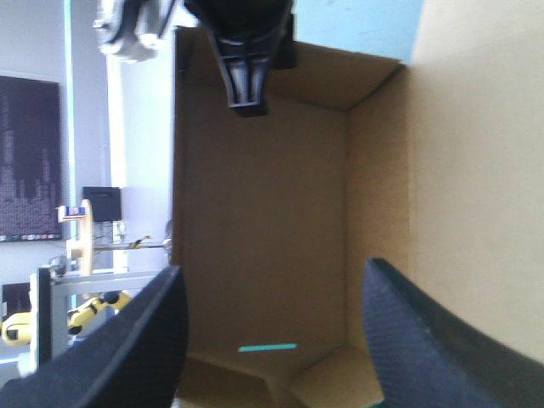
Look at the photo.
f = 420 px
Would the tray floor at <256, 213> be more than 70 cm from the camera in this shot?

no

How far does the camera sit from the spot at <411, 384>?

8.4 cm

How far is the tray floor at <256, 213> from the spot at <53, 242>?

391.3 cm

